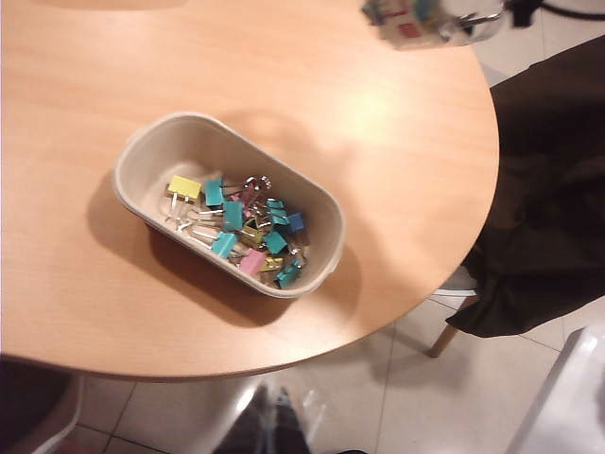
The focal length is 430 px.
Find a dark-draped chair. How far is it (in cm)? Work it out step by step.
Pixel: (539, 188)
Endpoints: (515, 333), (573, 47)
Size in the image = √((573 − 515)² + (333 − 47)²) = 292 px
True size ≈ 52.6 cm
Distance = focal length × true size ÷ size in the image = 430 × 52.6 ÷ 292 = 77.5 cm
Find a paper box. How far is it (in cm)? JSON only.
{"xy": [142, 152], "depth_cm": 34.8}
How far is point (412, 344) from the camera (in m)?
1.208
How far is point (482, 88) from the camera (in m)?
0.612
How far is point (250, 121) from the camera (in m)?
0.453
